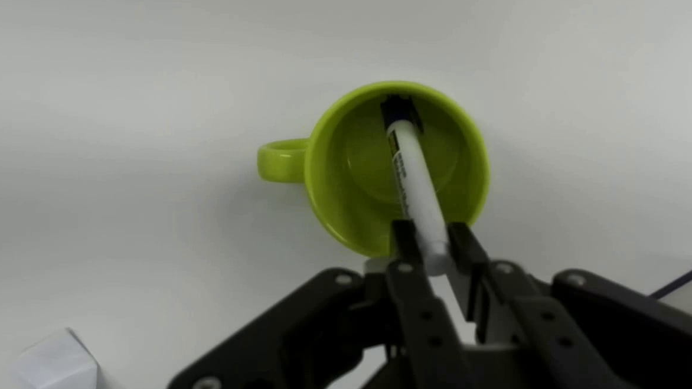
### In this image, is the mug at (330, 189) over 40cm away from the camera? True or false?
False.

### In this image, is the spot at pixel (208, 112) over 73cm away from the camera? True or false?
False.

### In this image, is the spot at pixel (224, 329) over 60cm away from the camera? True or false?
False.

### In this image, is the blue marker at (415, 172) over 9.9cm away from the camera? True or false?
True.

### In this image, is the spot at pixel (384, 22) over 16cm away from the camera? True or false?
True.

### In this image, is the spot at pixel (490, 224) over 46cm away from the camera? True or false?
False.

